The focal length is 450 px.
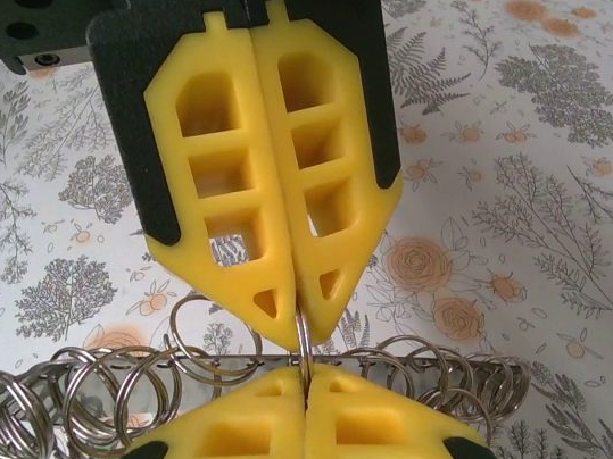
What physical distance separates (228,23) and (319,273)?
0.163ft

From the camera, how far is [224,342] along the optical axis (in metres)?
0.261

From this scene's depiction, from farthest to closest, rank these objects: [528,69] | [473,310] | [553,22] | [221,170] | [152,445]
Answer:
[553,22]
[528,69]
[473,310]
[221,170]
[152,445]

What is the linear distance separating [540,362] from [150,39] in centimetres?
25.8

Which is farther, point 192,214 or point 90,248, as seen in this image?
point 90,248

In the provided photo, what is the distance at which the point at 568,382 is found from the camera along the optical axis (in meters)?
0.242

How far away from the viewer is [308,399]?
7.6 cm

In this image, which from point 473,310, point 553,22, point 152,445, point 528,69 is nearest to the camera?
point 152,445

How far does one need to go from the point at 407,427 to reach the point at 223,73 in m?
0.066

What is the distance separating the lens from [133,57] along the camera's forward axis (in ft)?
0.236

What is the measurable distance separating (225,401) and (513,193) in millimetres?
294

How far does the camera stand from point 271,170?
8.1 cm

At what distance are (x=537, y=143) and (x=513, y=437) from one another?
8.61 inches

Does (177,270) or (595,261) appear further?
(595,261)

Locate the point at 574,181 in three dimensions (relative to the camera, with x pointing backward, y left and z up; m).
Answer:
(-0.319, -0.193, 0.035)

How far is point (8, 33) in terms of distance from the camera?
0.284 ft

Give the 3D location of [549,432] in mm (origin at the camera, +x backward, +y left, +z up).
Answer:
(-229, -124, -103)

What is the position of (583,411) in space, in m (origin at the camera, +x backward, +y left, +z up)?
(-0.234, -0.144, -0.095)

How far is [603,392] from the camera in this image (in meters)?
0.239

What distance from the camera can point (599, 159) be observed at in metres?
0.330

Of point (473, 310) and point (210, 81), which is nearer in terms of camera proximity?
point (210, 81)

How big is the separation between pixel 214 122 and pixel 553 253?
0.269m

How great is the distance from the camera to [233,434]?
7.2 cm
